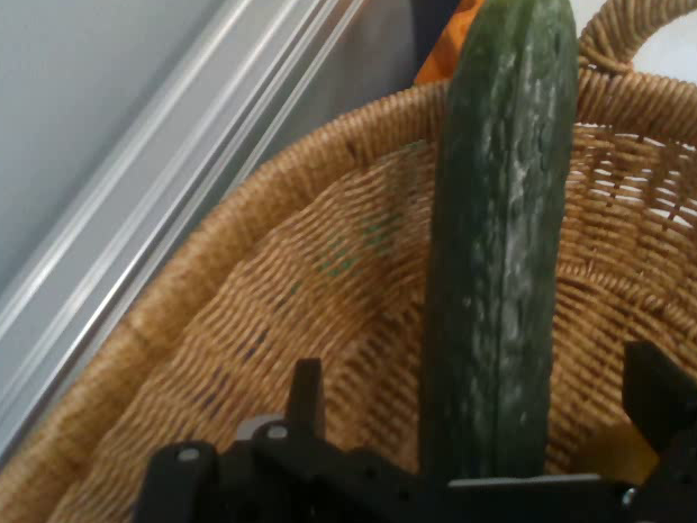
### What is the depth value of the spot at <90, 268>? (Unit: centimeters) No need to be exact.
About 37 cm from the camera.

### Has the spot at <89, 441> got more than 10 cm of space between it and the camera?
Yes.

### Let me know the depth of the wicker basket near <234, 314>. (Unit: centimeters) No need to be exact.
It's roughly 23 cm from the lens.

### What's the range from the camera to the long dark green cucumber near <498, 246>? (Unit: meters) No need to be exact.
Maybe 0.19 m.

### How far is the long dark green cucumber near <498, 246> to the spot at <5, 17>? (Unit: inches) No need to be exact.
~11 in

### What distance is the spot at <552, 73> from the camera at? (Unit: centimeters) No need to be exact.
That's 20 cm.

